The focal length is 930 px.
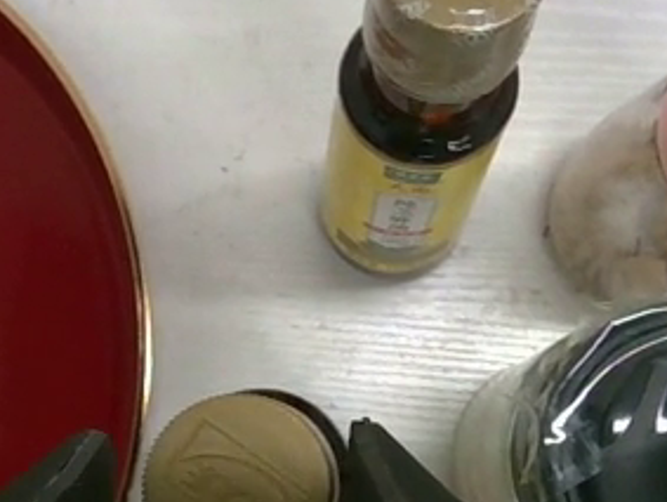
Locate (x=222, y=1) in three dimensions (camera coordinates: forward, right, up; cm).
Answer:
(31.4, -3.7, 8.3)

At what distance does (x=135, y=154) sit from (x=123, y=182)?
0.01 metres

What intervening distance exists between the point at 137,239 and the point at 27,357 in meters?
0.06

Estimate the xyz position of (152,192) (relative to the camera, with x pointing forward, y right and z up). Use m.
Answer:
(0.298, -0.059, 0.019)

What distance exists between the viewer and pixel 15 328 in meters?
0.28

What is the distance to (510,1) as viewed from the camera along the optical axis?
149 millimetres

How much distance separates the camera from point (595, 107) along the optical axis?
307 millimetres

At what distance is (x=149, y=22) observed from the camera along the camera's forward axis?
312 mm

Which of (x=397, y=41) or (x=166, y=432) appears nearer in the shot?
(x=166, y=432)

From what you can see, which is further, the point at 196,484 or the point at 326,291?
the point at 326,291

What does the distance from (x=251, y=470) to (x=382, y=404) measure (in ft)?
0.51

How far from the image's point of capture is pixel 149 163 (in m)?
0.30

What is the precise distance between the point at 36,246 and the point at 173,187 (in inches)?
1.86

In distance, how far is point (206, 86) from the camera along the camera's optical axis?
0.31 m

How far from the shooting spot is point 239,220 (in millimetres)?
296

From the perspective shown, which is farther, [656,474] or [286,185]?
[286,185]

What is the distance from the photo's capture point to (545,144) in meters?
0.30

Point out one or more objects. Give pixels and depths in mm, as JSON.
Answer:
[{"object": "gold-capped slim yellow bottle", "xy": [243, 486], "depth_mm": 129}]
